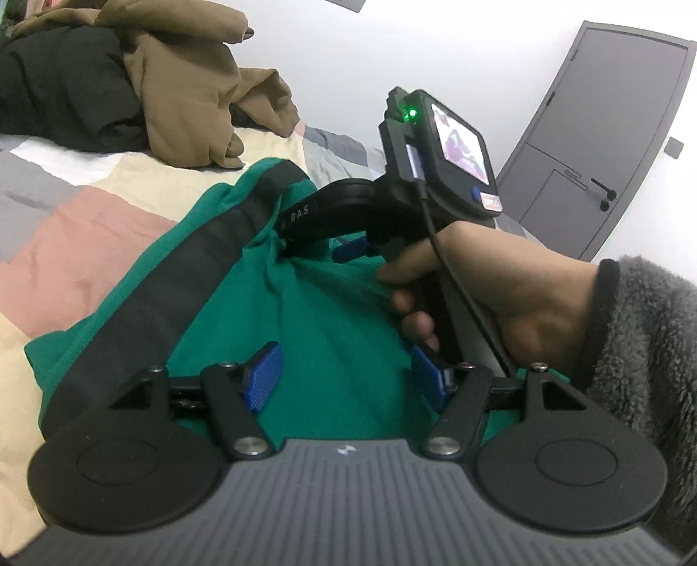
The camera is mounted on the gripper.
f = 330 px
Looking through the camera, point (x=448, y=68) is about 1.54 m away.
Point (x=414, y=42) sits 1.43 m from the camera.
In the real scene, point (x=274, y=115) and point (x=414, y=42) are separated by 1.36 m, point to point.
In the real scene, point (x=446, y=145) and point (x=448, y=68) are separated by 1.84 m, point to point.
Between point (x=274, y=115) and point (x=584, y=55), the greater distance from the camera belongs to point (x=584, y=55).
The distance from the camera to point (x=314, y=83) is 1.53 m.
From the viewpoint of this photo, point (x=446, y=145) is 0.17 m away.
